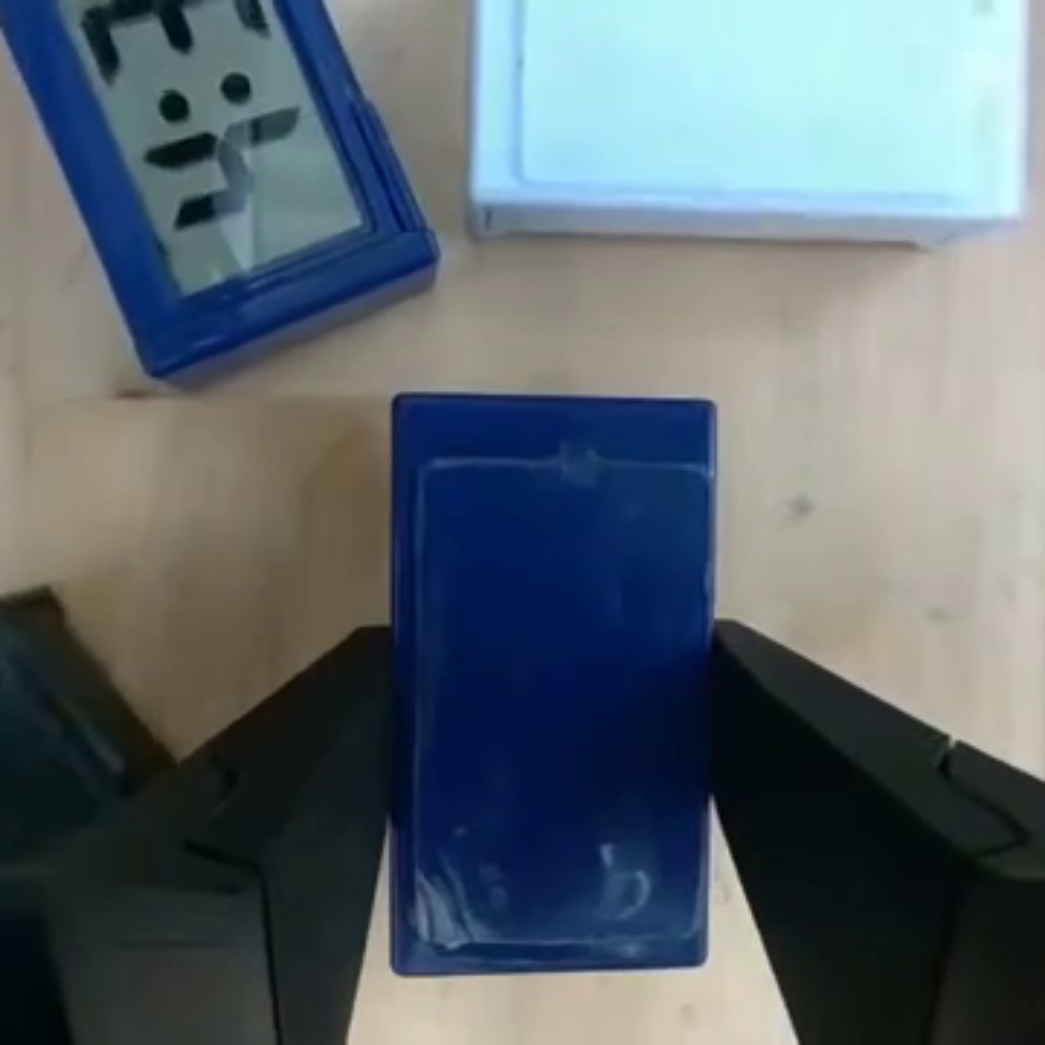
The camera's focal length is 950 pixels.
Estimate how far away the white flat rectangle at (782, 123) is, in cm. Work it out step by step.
True size ~ 6.3 cm
Opposite edges: (471, 123), (1026, 123)
Size in pixels = 1026 - 471 = 555 px
Distance = focal length * true size / size in pixels = 950 * 6.3 / 555 = 10.8 cm
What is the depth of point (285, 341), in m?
0.112
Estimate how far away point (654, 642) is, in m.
0.100
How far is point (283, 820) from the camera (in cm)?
6.5
